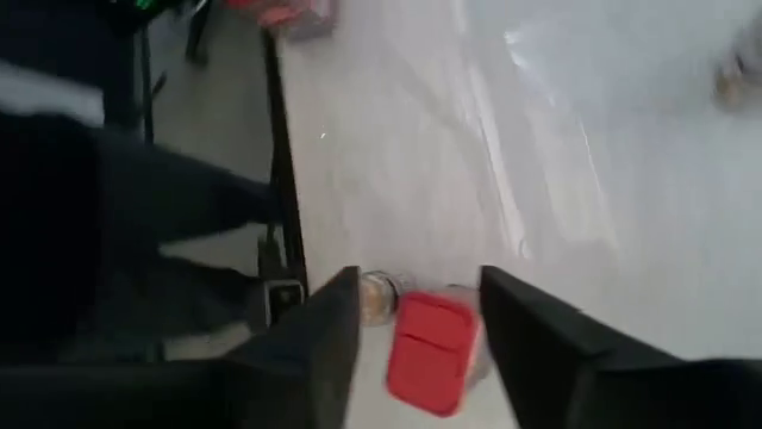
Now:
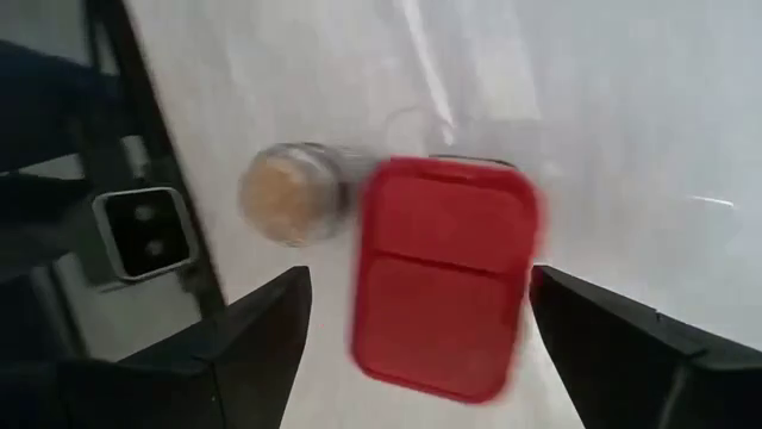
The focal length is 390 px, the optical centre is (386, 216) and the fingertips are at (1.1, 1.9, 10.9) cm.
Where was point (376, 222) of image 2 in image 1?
[407, 319]
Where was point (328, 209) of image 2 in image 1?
[386, 308]
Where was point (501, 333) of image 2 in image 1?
[455, 380]
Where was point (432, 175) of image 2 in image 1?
[428, 303]
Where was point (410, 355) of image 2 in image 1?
[415, 387]
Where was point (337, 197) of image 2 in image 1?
[392, 302]
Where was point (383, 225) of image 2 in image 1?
[410, 321]
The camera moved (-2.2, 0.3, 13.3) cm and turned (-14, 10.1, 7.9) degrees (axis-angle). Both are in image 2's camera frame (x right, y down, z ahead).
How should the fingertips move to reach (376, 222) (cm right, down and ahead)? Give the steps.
In image 1: (407, 319)
Lens distortion: small, but the shift is too small to rely on once the turn is undone
Depth ≈ 11.1 cm
Right of the camera = (x - centre x) · depth / focal length = (376 - 386) · 11.1 / 390 = -0.3 cm
Down from the camera = (y - centre y) · depth / focal length = (222 - 216) · 11.1 / 390 = 0.2 cm
Offset = (right, down, depth) - fingertips = (-0.3, 0.2, 11.1) - (1.1, 1.9, 10.9) = (-1.4, -1.7, 0.2) cm
Would closing now pinch that exact spot? maybe
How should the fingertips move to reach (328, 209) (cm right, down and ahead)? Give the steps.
In image 1: (386, 308)
Lens distortion: small
Corrected for the turn = (386, 308) rotated by (14, -10.1, -7.9) degrees = (323, 216)
Disparity in y = 216 - 209 = 7 px, too small to triangulate
Depth ≈ 14.4 cm
Right of the camera = (x - centre x) · depth / focal length = (328 - 386) · 14.4 / 390 = -2.1 cm
Down from the camera = (y - centre y) · depth / focal length = (209 - 216) · 14.4 / 390 = -0.3 cm
Offset = (right, down, depth) - fingertips = (-2.1, -0.3, 14.4) - (1.1, 1.9, 10.9) = (-3.2, -2.2, 3.5) cm
Would closing now pinch that exact spot? no
